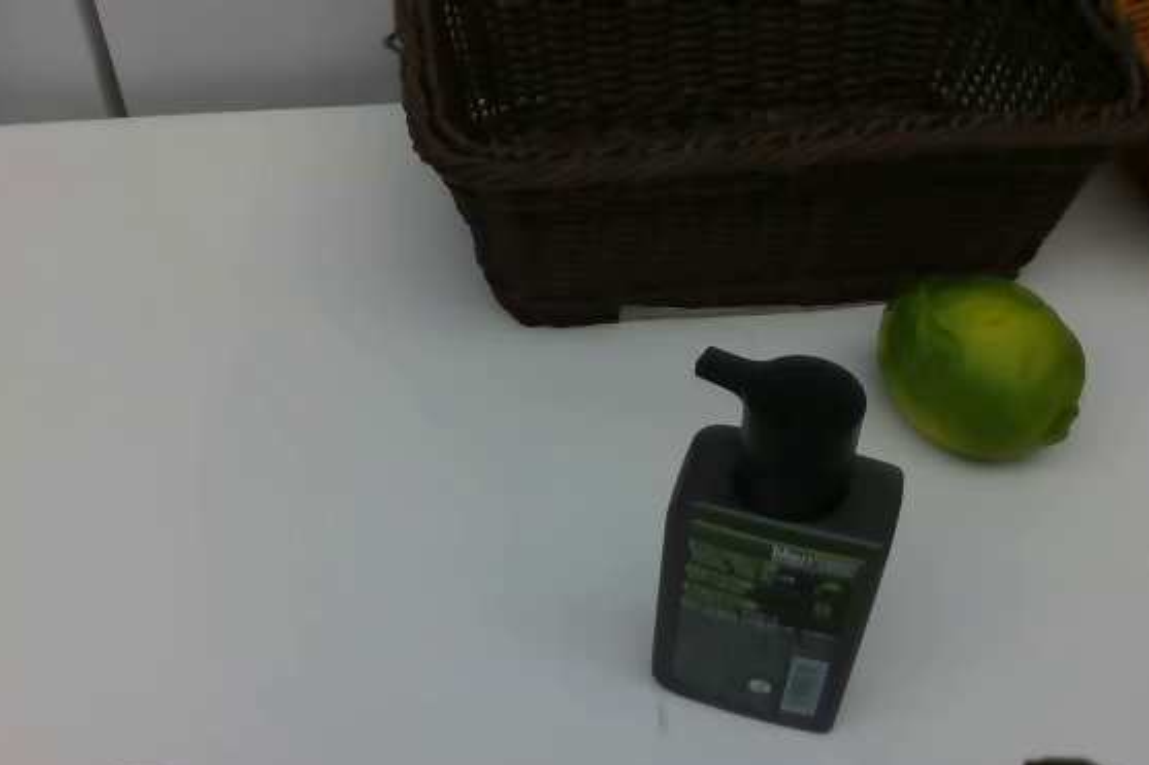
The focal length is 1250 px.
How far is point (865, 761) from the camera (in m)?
0.408
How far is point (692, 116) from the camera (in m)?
0.623
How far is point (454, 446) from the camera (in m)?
0.495
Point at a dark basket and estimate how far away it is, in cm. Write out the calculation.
Location: (760, 229)
Edges: (428, 163), (1100, 163)
Size in pixels = 1100 − 428 = 672 px
Real size ≈ 26.1 cm
Distance from the camera = focal length × real size ÷ size in pixels = 1250 × 26.1 ÷ 672 = 48.5 cm
